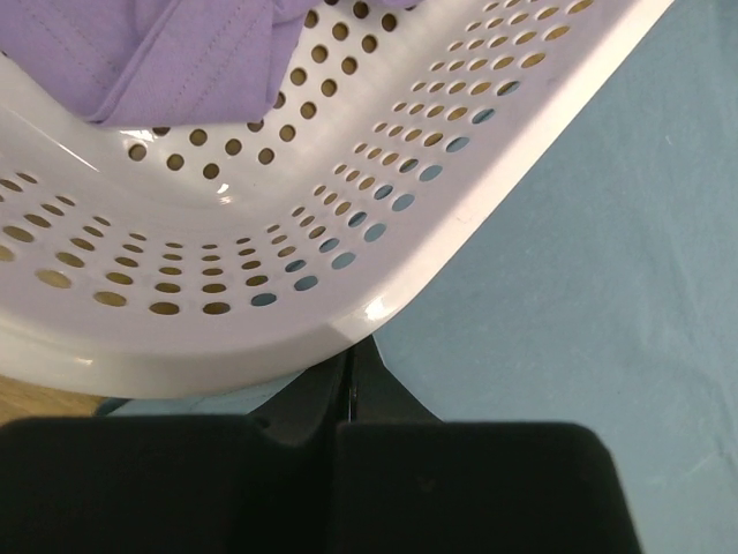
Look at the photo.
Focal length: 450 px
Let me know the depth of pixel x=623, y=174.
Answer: Roughly 0.245 meters.
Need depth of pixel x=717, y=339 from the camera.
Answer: Approximately 0.314 meters.
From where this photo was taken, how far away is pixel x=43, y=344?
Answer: Its depth is about 0.086 meters.
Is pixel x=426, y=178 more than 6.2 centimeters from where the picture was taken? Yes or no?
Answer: Yes
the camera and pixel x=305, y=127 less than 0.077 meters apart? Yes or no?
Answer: No
